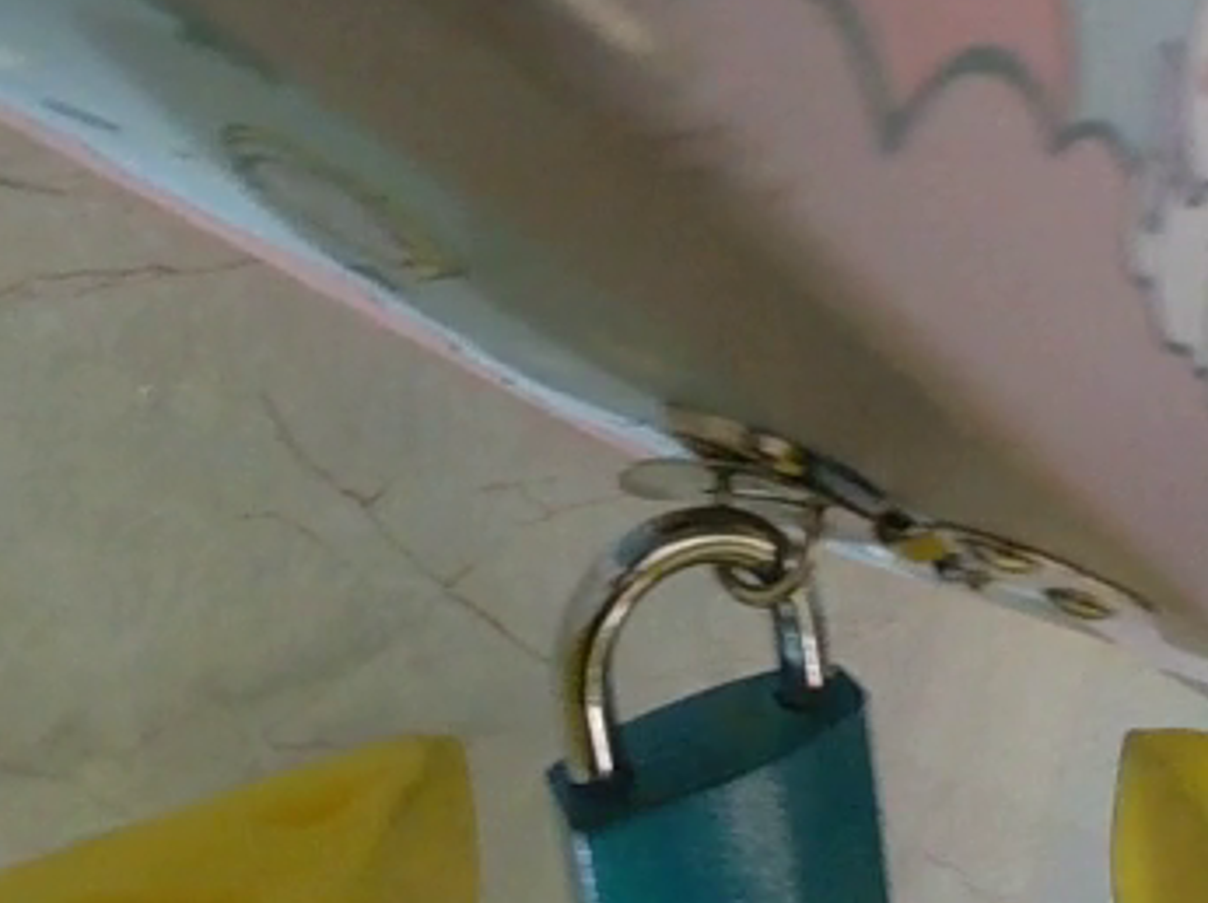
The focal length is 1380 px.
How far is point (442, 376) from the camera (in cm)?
12.9
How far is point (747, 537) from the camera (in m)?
0.104
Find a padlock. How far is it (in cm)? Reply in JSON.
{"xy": [719, 813], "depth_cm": 9.8}
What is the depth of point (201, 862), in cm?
7.2
